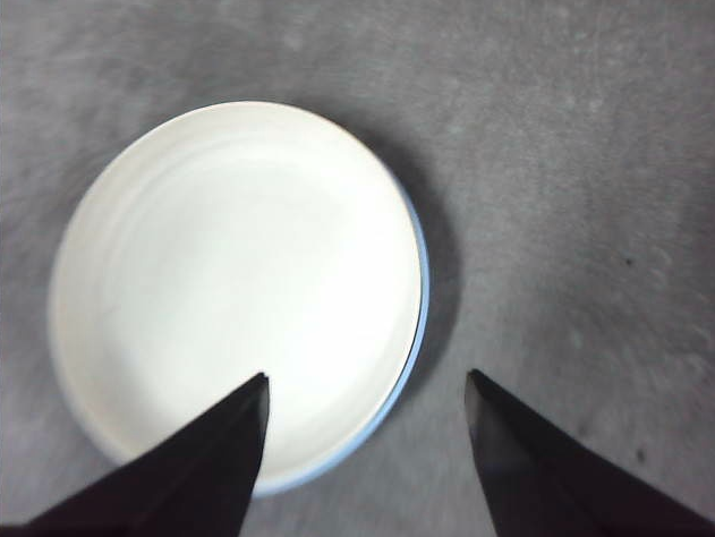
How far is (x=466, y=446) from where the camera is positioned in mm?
238

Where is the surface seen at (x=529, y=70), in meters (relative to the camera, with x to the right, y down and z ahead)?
(0.092, -0.106, 0.272)

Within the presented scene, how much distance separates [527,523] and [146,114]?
1.150 ft

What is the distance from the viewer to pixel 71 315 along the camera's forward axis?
0.29 meters

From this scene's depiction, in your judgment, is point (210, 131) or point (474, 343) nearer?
point (474, 343)

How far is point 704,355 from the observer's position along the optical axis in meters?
0.22

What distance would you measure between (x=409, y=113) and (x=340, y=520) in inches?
8.55

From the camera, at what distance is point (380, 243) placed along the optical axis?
260 millimetres

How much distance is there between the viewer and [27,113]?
1.282 ft

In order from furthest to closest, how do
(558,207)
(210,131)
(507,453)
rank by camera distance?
(210,131)
(558,207)
(507,453)

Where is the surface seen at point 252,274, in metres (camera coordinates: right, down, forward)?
(-0.059, 0.004, 0.289)

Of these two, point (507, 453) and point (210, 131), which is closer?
point (507, 453)

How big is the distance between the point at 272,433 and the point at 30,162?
0.918ft

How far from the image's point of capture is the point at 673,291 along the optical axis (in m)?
0.23

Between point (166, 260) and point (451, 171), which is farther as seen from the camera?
point (166, 260)

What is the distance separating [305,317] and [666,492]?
180 mm

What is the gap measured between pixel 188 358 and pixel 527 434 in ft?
0.77

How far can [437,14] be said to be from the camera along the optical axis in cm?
29.8

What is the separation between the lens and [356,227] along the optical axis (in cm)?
27.1

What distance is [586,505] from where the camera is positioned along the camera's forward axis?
0.07 meters

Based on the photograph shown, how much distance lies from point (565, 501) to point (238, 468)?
6.0 centimetres

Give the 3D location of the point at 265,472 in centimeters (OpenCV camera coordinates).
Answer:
(-4.4, 9.7, 24.5)

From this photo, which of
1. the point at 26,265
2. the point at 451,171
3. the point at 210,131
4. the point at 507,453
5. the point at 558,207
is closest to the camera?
the point at 507,453
